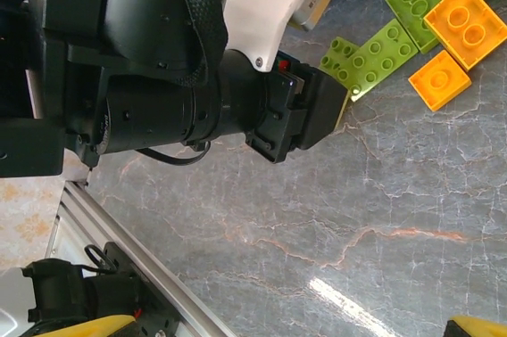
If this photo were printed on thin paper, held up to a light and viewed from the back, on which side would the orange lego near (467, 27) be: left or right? left
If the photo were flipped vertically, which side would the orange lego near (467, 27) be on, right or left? right
